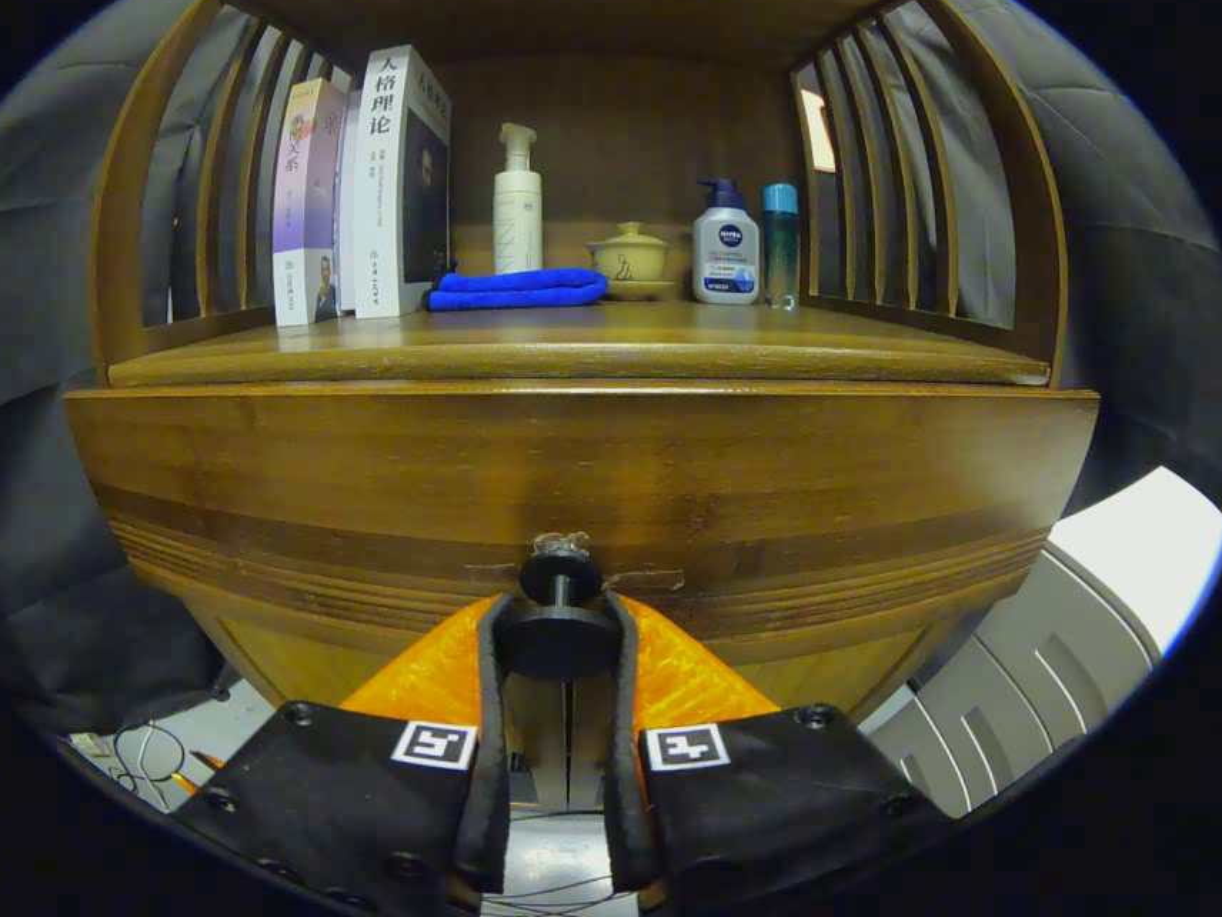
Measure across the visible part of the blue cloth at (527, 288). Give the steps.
Physical size ≈ 13.5 cm
Edge pixels: (431, 292), (606, 285)
Size in the image = √((606 − 431)² + (292 − 285)²) = 175 px
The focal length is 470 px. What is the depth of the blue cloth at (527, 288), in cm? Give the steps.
Depth = focal length × physical size / size in the image = 470 × 13.5 / 175 = 36.3 cm
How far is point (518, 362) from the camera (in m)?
0.17
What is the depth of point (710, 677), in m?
0.09
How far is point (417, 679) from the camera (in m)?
0.09
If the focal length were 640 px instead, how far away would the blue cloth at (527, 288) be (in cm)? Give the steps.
Depth = focal length × physical size / size in the image = 640 × 13.5 / 175 = 49.4 cm
